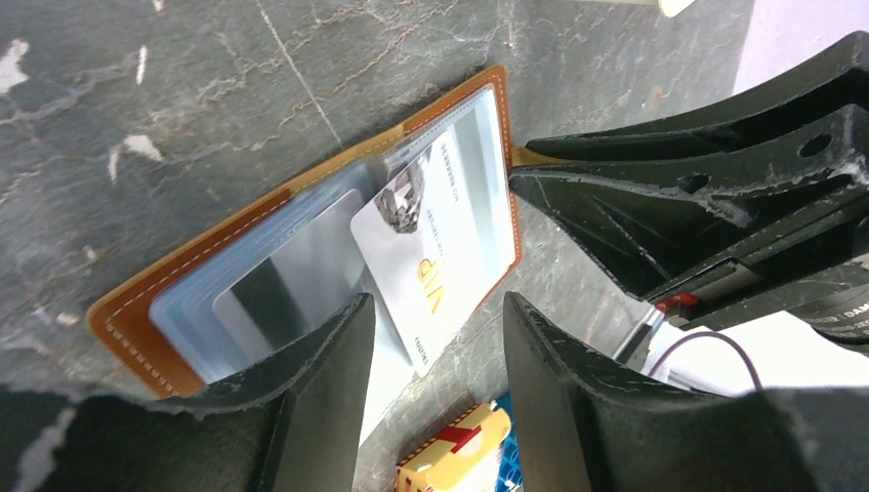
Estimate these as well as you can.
If I wanted my jaws lined up with the card holder at (119, 320), how far would I slide sideways? left: 7 cm
